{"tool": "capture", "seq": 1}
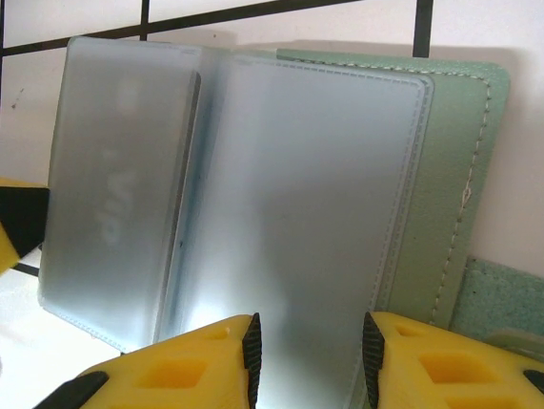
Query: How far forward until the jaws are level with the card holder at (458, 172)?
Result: About 0.7 centimeters.
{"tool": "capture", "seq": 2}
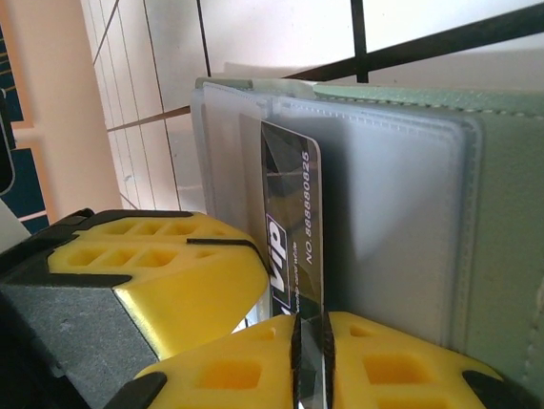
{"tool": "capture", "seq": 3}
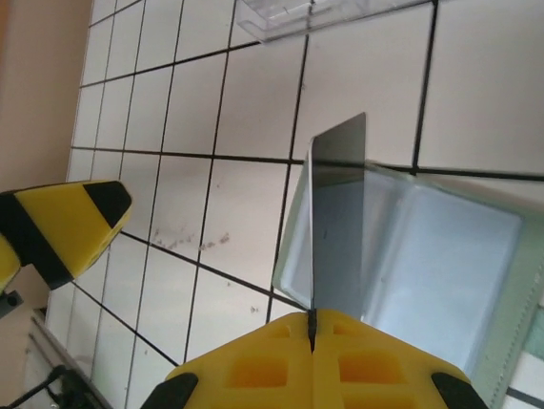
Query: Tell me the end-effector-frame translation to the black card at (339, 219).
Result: Right by 0.7 centimeters, up by 2.0 centimeters, forward by 2.2 centimeters.
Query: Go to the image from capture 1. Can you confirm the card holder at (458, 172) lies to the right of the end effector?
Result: Yes.
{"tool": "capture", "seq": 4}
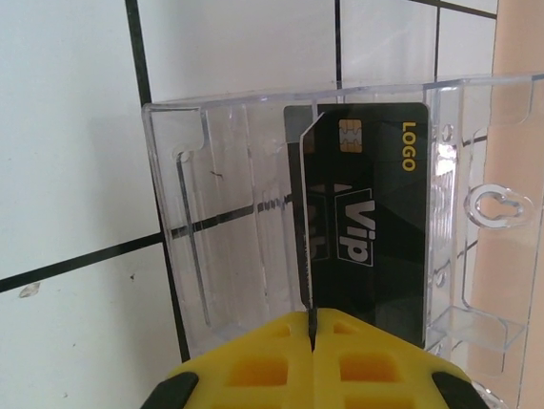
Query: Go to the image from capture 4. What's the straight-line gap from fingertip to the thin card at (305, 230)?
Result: About 5.6 centimeters.
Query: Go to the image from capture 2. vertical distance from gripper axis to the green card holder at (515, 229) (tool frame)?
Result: Up by 4.3 centimeters.
